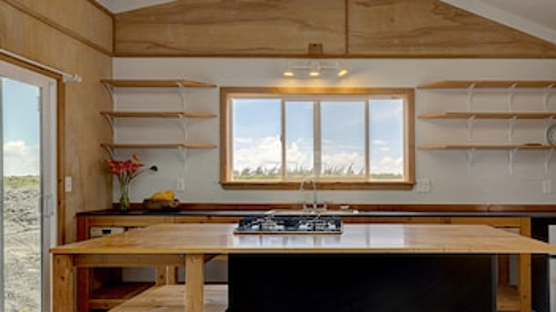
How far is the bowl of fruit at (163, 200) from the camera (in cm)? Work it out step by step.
Edges: (143, 200), (179, 200)
Actual size ~ 34.1 cm
Apparent size = 179 - 143 = 36 px
Focal length ~ 570 px
Distance from the camera = focal length * actual size / apparent size = 570 * 34.1 / 36 = 539.9 cm
